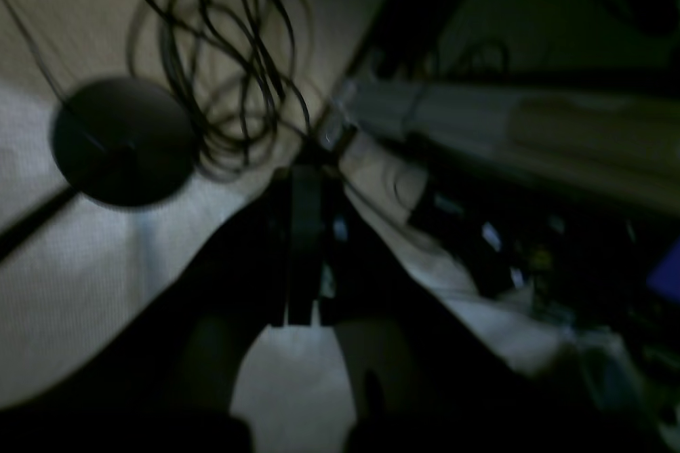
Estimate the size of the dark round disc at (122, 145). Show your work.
Actual span ≈ 23.9 cm
Opposite edges: (122, 76), (122, 206)
Span in pixels = 206 − 76 = 130 px
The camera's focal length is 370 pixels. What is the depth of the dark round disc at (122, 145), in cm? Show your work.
Distance from the camera = focal length × actual span ÷ span in pixels = 370 × 23.9 ÷ 130 = 68.0 cm
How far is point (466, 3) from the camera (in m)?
0.741
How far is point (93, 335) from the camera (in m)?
0.812
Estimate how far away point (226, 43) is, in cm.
69.1
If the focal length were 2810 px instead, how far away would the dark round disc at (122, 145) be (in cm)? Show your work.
Distance from the camera = focal length × actual span ÷ span in pixels = 2810 × 23.9 ÷ 130 = 516.6 cm
